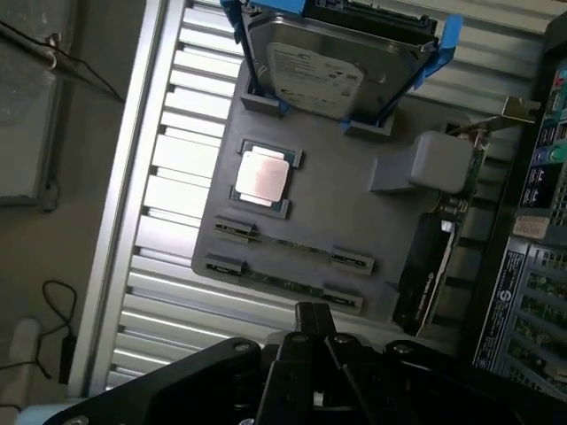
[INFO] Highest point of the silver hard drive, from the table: 6.0 inches
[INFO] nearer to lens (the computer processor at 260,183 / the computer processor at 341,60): The computer processor at 341,60
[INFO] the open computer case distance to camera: 11.7 inches
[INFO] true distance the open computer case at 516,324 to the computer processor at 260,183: 9.9 inches
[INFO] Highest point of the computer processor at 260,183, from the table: 0.9 inches
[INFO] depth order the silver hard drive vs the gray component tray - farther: The gray component tray
